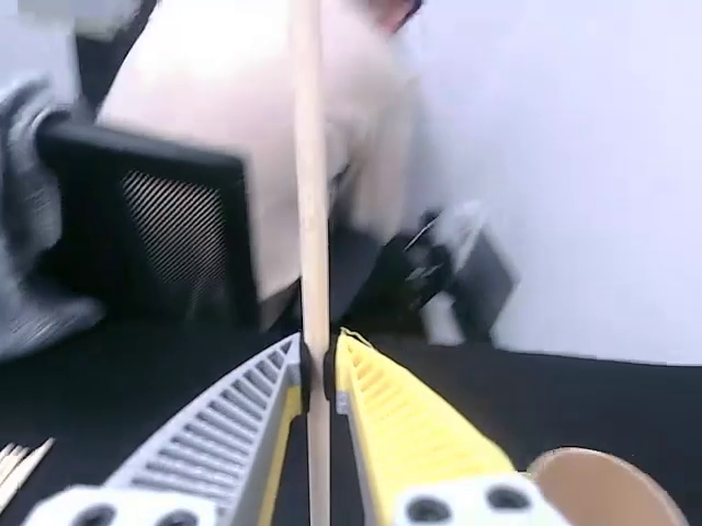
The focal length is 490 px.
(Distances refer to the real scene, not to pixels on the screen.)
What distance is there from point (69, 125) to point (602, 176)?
82.5 cm

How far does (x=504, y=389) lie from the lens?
0.481 m

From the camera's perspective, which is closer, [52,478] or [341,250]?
[52,478]

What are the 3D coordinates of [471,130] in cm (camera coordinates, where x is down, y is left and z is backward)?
(-31.5, -28.4, -114.4)

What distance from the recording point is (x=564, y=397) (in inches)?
19.26

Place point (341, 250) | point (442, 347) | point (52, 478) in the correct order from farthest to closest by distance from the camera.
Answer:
1. point (341, 250)
2. point (442, 347)
3. point (52, 478)

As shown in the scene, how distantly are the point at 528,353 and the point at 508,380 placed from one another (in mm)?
47

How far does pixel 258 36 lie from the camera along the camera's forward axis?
1.665 feet

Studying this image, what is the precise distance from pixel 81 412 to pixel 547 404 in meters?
0.413

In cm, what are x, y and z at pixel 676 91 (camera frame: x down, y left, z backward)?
(-27.1, -50.4, -76.1)

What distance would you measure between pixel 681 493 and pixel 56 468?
523mm

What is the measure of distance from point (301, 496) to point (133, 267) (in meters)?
0.278

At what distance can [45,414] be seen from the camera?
1.274 ft

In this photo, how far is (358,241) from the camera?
707mm

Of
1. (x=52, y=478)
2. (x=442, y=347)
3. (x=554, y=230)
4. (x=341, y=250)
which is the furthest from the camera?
(x=554, y=230)

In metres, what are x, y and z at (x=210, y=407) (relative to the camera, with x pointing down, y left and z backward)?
(0.028, 0.028, -0.101)

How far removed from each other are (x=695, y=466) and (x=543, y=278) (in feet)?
1.863

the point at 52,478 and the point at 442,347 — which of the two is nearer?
the point at 52,478

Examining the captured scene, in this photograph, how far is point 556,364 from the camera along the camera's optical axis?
1.690 ft

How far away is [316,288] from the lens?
0.137 meters

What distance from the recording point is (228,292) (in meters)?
0.527

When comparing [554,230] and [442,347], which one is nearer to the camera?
[442,347]

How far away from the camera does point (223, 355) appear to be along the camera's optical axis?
1.475ft
